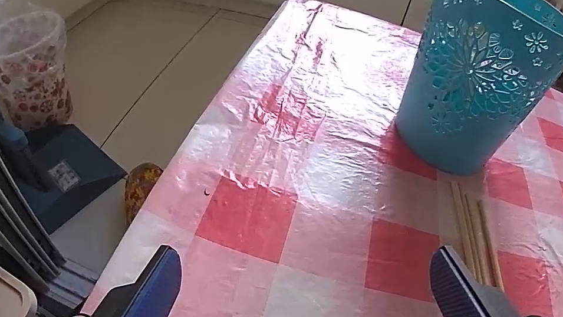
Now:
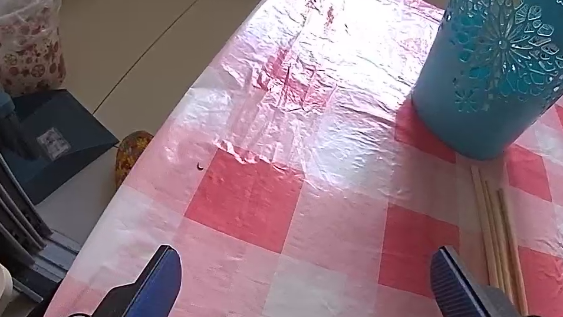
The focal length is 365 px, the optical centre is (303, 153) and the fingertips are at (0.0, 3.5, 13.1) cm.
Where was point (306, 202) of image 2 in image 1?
[300, 220]
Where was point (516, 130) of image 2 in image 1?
[491, 146]
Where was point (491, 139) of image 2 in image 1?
[469, 156]
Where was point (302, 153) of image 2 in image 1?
[295, 178]
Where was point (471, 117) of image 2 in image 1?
[447, 137]
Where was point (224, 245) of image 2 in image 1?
[229, 258]
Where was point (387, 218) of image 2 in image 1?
[372, 231]
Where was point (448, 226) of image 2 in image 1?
[429, 236]
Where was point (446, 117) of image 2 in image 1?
[426, 139]
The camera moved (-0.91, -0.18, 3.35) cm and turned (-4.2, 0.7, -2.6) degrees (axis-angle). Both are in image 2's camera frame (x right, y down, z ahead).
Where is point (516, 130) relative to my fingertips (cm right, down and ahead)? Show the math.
Same point in image 1: (491, 146)
Lens distortion: too large to triangulate
Estimated depth ~ 24.5 cm
Right of the camera ~ 16.3 cm
Down from the camera ~ -1.8 cm
Offset = (right, down, depth) - fingertips = (16.3, -1.8, 24.5) - (0.0, 3.5, 13.1) = (16.3, -5.3, 11.4) cm
Would closing now pinch that exact spot? no
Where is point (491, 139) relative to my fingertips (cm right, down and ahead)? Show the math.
Same point in image 1: (469, 156)
Lens distortion: too large to triangulate
Estimated depth ~ 25.5 cm
Right of the camera ~ 14.5 cm
Down from the camera ~ -1.1 cm
Offset = (right, down, depth) - fingertips = (14.5, -1.1, 25.5) - (0.0, 3.5, 13.1) = (14.5, -4.6, 12.4) cm
Would closing now pinch that exact spot? no
